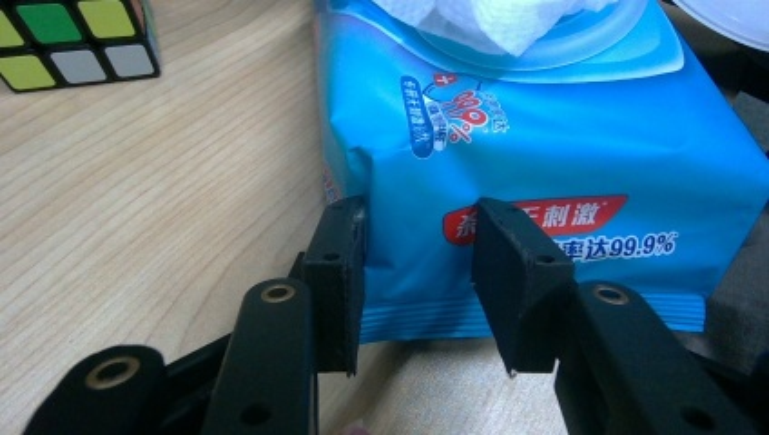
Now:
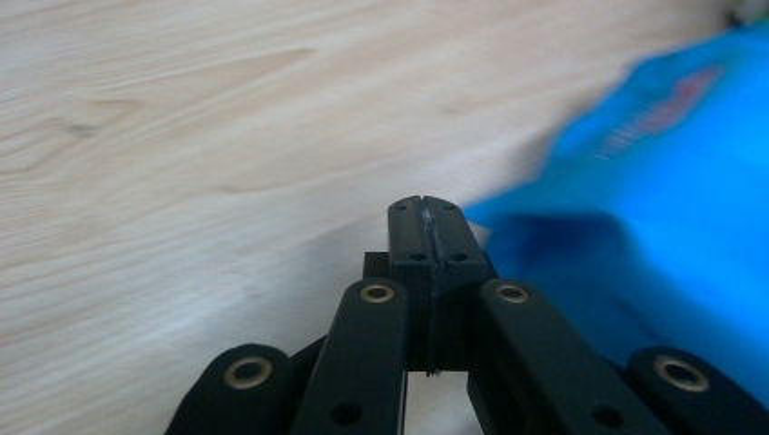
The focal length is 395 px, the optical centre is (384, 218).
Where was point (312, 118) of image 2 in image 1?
out of view
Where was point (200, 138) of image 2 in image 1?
out of view
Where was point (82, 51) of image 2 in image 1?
out of view
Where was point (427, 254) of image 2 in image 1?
on the gripper
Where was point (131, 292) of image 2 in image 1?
out of view
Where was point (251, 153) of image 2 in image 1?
out of view
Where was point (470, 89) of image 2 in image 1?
out of view
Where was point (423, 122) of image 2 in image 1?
out of view
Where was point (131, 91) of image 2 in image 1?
out of view
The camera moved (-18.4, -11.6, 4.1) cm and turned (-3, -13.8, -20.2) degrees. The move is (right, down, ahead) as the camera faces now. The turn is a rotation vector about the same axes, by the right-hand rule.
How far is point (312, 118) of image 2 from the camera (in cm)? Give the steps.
Match in image 1: out of view, so can't triangulate
Depth: about 15.5 cm
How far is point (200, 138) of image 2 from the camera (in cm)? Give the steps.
Match in image 1: out of view, so can't triangulate
Depth: about 14.6 cm
